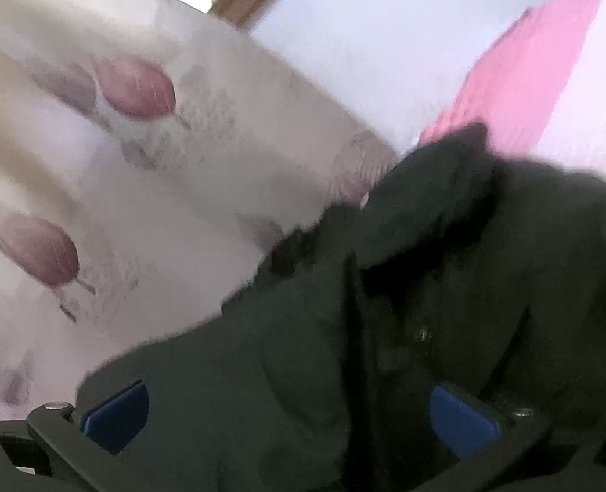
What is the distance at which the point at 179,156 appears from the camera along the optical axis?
564 millimetres

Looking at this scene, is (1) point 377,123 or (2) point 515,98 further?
(1) point 377,123

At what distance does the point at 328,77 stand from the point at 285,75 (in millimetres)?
66

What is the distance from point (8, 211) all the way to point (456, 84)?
2.372 ft

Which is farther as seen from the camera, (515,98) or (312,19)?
(312,19)

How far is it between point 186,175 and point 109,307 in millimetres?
219

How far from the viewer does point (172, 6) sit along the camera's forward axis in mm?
562

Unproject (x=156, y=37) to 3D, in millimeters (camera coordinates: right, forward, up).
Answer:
(-208, 551, 308)

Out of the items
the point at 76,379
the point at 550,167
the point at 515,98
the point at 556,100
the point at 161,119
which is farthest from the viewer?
the point at 76,379

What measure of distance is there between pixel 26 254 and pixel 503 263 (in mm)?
587

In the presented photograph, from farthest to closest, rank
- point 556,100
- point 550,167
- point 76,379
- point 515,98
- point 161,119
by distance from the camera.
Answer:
point 76,379
point 161,119
point 515,98
point 556,100
point 550,167

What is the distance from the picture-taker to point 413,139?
0.658 metres

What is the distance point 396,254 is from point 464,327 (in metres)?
0.099

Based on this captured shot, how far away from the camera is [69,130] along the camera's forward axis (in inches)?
21.62

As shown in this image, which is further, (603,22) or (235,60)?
(235,60)

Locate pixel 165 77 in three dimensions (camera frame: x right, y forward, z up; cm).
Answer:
(-19.0, 55.3, 24.0)

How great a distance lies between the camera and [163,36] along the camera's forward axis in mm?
555

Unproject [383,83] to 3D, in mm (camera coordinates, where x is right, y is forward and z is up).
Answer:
(127, 641, 259)

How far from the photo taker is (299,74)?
0.620m

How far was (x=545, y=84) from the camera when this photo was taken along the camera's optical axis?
35.8 centimetres

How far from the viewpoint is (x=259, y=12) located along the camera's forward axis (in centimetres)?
60.0

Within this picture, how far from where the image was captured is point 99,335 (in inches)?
24.70

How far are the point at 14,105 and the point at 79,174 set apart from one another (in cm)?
16.4
